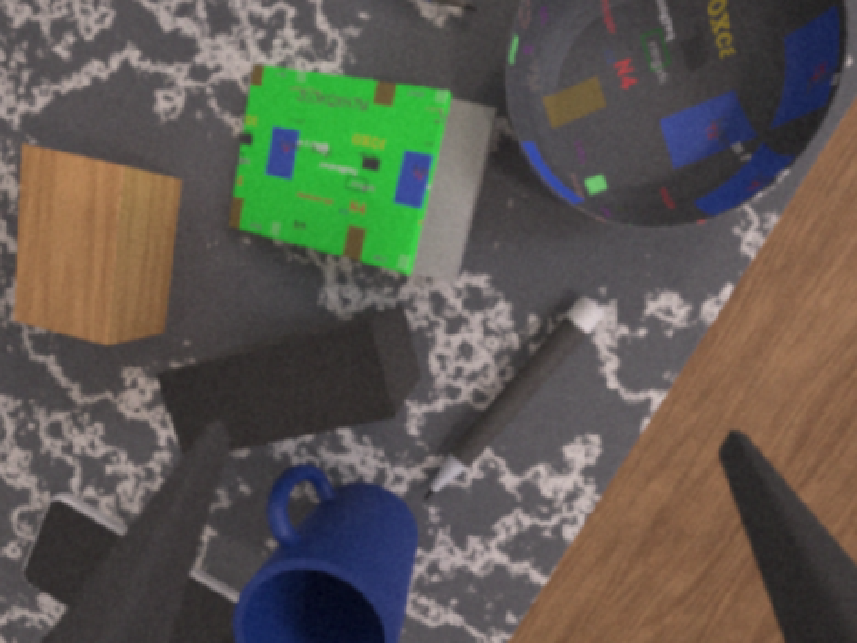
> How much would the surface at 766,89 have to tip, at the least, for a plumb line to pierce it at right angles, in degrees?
Approx. 42 degrees
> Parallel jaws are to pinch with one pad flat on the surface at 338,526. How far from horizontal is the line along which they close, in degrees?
Approx. 2 degrees
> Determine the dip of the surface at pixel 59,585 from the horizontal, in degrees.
Approx. 0 degrees
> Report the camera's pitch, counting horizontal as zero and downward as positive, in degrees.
Approx. 80 degrees
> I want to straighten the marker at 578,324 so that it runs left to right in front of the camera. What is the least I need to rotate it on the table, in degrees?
Approx. 52 degrees
